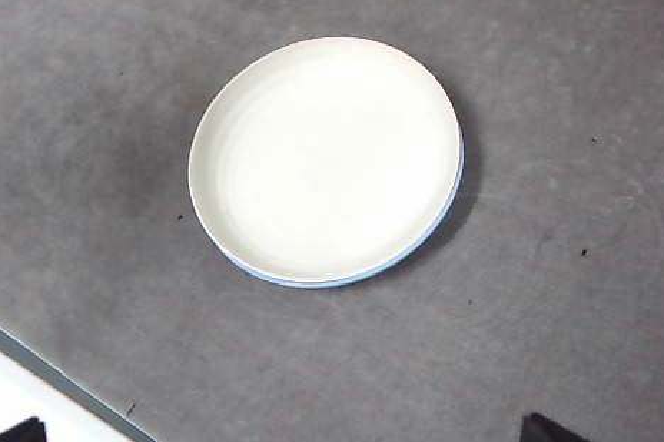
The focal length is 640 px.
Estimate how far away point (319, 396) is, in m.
0.43
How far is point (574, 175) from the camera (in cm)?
44.6
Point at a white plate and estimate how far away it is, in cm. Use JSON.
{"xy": [326, 150], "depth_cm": 50.0}
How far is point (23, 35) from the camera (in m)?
0.66
